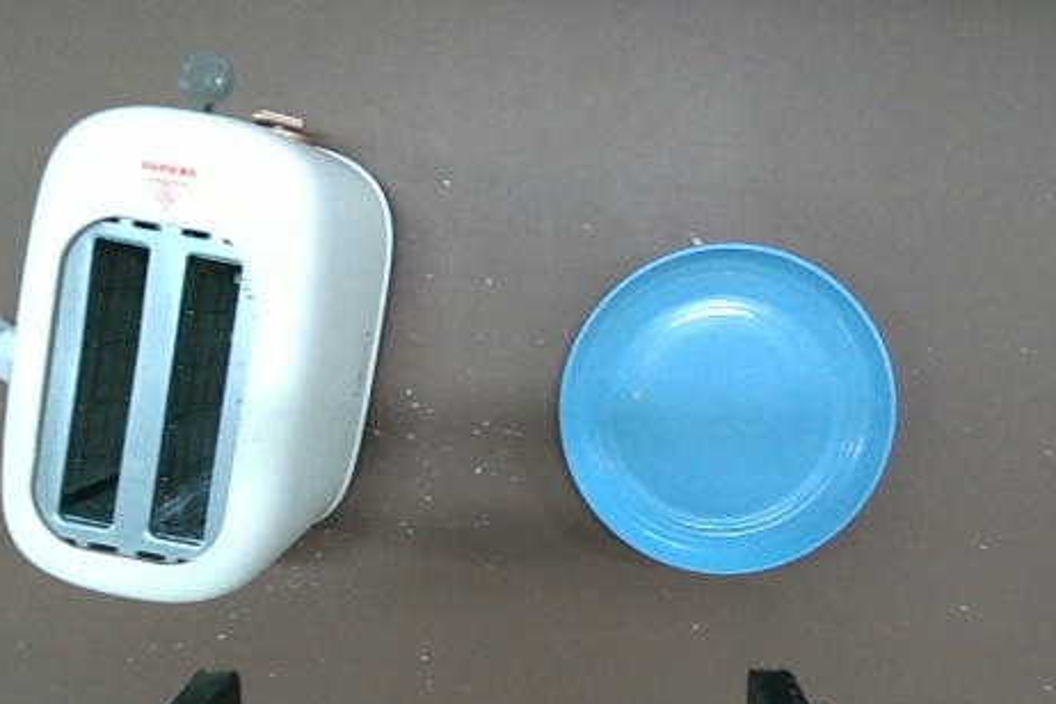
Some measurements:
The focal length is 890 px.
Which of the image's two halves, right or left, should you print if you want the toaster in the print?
left

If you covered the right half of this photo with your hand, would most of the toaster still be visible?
yes

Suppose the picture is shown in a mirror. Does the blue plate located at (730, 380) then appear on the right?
no

